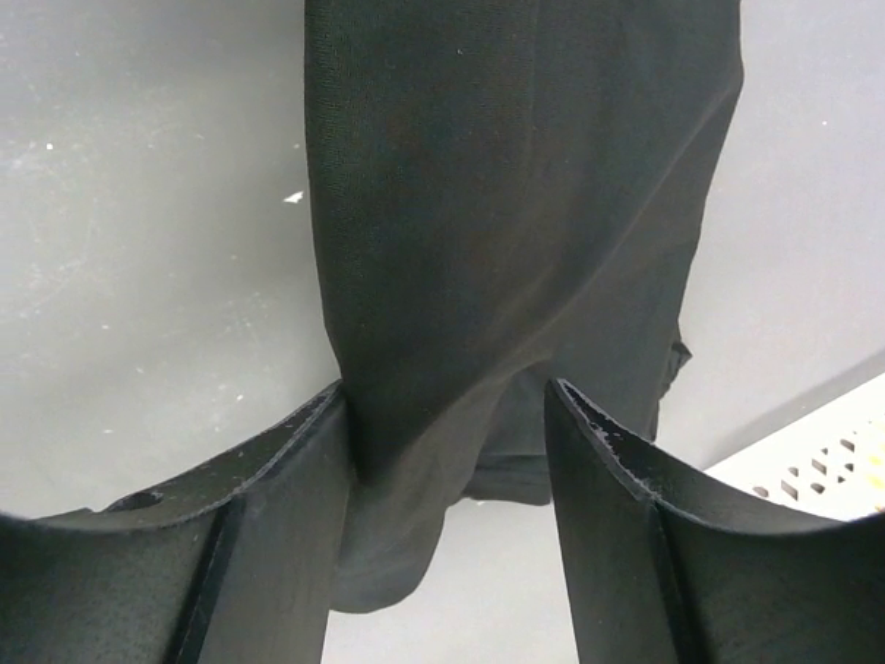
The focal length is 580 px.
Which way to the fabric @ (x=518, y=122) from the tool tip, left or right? right
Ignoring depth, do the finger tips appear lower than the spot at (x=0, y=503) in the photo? no
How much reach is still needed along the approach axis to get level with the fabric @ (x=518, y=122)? ~4.4 centimetres
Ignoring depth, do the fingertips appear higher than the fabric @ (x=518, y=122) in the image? no
